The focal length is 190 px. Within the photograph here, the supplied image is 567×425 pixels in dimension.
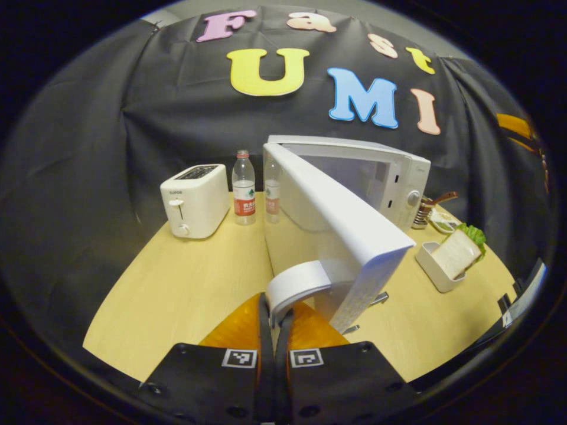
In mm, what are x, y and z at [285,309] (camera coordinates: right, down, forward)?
(2, 68, 103)

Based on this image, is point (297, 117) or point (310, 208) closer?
point (310, 208)

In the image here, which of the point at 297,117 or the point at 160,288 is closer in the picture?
the point at 160,288

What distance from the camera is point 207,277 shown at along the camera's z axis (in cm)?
36.2

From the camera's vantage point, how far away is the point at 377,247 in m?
0.076

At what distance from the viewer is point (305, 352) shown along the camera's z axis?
0.063 metres

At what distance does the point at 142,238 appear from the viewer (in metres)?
0.753

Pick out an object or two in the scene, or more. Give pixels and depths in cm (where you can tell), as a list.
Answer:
- wooden worktop [188, 284]: 33.4 cm
- sandwich [457, 250]
- brown-handled utensil [427, 207]: 51.1 cm
- clear water bottle [244, 187]
- white door handle [296, 284]: 10.6 cm
- white tray [434, 268]

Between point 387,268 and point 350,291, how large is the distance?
0.077 feet

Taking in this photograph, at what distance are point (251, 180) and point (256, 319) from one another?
0.467 meters

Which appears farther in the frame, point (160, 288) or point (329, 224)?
point (160, 288)

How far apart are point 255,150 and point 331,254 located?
0.709m

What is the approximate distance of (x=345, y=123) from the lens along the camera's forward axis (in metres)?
0.721

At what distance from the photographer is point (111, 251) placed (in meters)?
0.542

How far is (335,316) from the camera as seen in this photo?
0.102m

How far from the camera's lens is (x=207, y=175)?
0.474 m

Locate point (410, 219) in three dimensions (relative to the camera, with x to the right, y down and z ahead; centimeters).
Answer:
(39.9, 2.3, 49.8)

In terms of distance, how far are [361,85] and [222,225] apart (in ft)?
2.966
